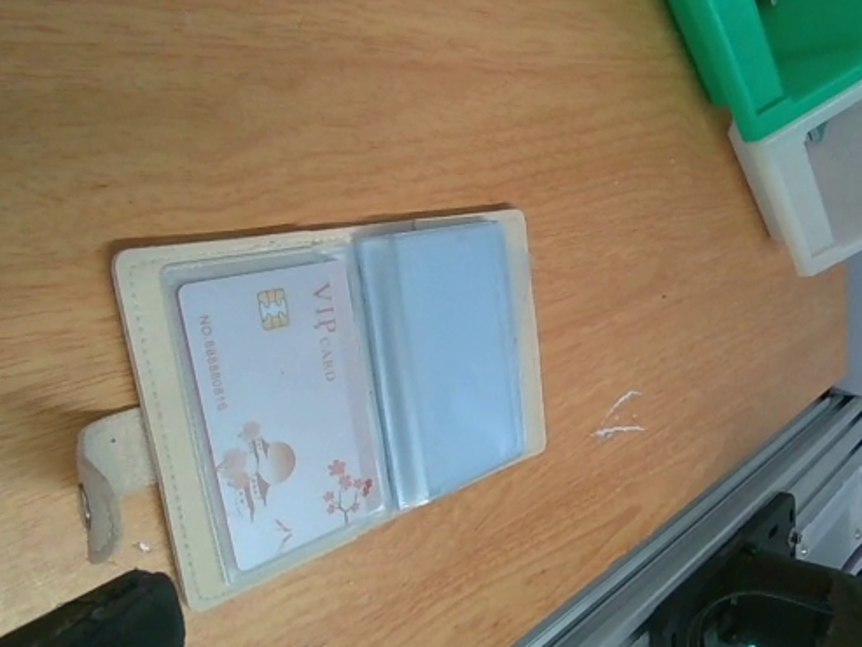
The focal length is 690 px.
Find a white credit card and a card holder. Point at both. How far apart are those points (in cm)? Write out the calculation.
White credit card: at (273, 338), depth ~ 20.3 cm
Card holder: at (292, 434), depth ~ 20.9 cm
Gap across the image ~ 2.9 cm
Depth gap = 20.9 - 20.3 = 0.6 cm
Straight-line distance = sqrt(gap across the image**2 + depth gap**2) = sqrt(2.9**2 + 0.6**2) = 3.0 cm
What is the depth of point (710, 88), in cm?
38.0
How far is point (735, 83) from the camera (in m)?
0.35
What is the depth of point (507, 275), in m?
0.27
